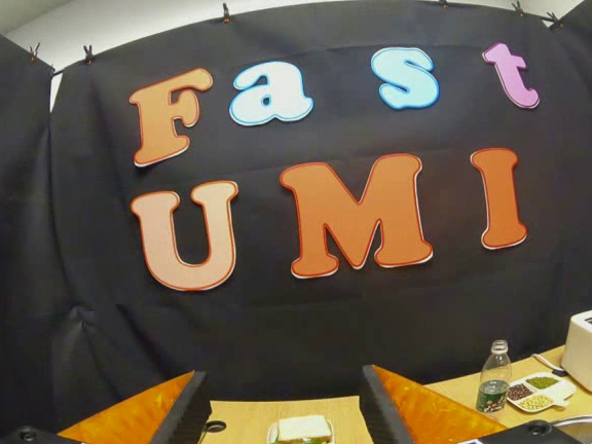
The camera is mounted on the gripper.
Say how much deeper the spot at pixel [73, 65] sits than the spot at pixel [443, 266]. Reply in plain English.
In this image, the spot at pixel [73, 65] is behind the spot at pixel [443, 266] by roughly 0.125 meters.
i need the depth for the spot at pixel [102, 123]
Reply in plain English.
From the viewpoint of this photo, the spot at pixel [102, 123] is 0.893 meters away.
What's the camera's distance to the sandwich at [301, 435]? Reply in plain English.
The range from the camera to the sandwich at [301, 435] is 0.522 meters.
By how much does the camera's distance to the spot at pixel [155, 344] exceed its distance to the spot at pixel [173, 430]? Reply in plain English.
The depth of the spot at pixel [155, 344] minus the depth of the spot at pixel [173, 430] comes out to 0.749 meters.
